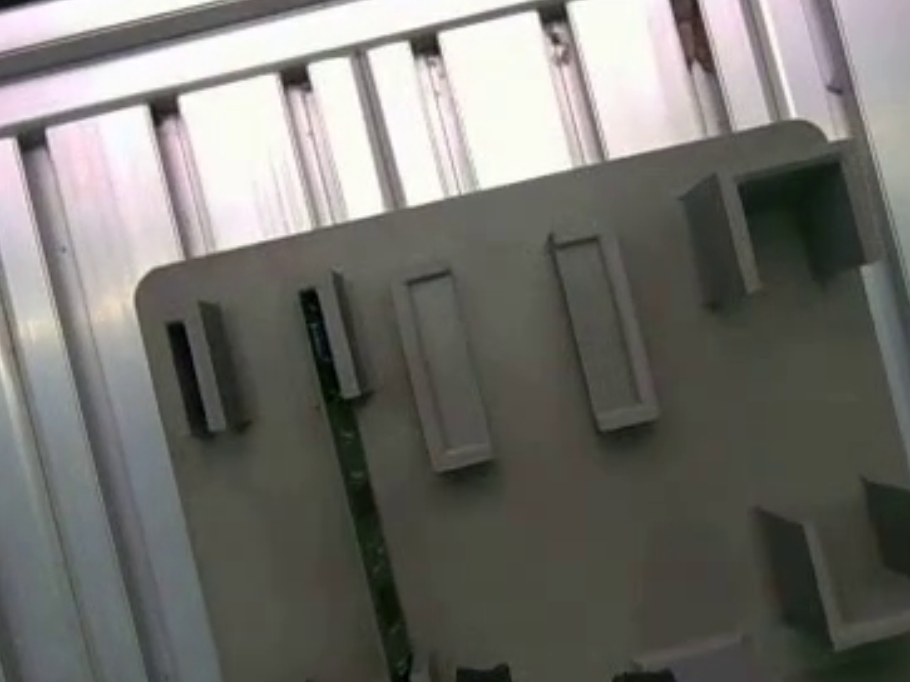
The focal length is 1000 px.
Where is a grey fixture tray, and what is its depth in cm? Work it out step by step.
Pixel: (610, 372)
Opposite edges: (217, 634), (907, 468)
Apparent span = √((907 - 217)² + (634 - 468)²) = 710 px
Real span ≈ 20.5 cm
Depth = focal length · real span / apparent span = 1000 · 20.5 / 710 = 28.9 cm
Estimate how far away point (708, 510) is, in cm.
28.7
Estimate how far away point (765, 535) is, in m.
0.287
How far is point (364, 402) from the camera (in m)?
0.284
